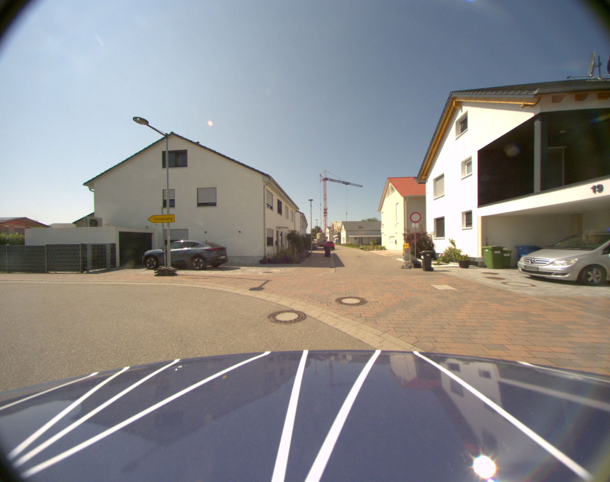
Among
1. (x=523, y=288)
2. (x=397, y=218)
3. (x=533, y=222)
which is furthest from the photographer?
(x=397, y=218)

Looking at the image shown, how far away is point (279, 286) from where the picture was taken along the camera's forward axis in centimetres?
769

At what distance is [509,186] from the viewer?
10620mm

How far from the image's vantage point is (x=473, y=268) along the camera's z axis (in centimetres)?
1126

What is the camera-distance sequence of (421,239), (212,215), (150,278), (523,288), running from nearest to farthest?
(523,288)
(150,278)
(212,215)
(421,239)

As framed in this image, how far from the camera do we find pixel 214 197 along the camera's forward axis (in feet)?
48.9

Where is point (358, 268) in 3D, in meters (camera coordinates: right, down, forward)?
(3.09, 1.51, 12.70)

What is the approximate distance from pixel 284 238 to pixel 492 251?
15.8m

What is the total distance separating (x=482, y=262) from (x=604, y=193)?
17.5 ft

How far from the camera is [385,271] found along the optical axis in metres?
11.5

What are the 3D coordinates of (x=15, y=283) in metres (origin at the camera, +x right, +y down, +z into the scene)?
(-12.31, 1.72, 9.08)

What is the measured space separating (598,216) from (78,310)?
1932 cm

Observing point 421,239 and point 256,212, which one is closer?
point 256,212

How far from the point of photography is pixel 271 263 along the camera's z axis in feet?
48.1

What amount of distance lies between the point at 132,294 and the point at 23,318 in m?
2.21

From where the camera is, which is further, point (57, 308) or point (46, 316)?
point (57, 308)

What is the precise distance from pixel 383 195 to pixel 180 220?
2429 centimetres

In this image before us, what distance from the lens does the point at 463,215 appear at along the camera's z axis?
1212 centimetres

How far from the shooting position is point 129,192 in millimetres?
15511

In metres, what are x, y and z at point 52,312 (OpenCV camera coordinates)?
(-6.42, 1.73, 5.41)

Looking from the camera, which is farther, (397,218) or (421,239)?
(397,218)

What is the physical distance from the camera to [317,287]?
7.51 metres

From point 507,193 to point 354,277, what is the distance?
8.88m
